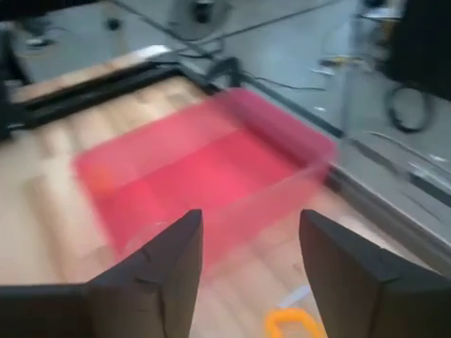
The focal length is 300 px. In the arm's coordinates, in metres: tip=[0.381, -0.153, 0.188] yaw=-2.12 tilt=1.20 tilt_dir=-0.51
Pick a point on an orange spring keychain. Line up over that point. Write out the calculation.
Orange spring keychain: pixel (293, 323)
Where the gripper would land: below the picture
Error right in the picture: about 0.034 m
Error up in the picture: about 0.040 m
Picture right, in the arm's axes = (cos(yaw), sin(yaw)) = (cos(-2.12), sin(-2.12)) = (-0.522, -0.853)
Picture up, in the arm's axes = (-sin(yaw), cos(yaw)) = (0.853, -0.522)
Move = error right * picture right + error up * picture up = 0.034 * (-0.522, -0.853) + 0.040 * (0.853, -0.522) = (0.016, -0.050) m
Target = tip + move = (0.381, -0.153) + (0.016, -0.050) = (0.397, -0.203) m
Length of the move = sqrt(0.016^2 + (-0.050)^2) = 0.052 m
Lined up before moving (within 0.02 m)? 0.052 >= 0.02, so no
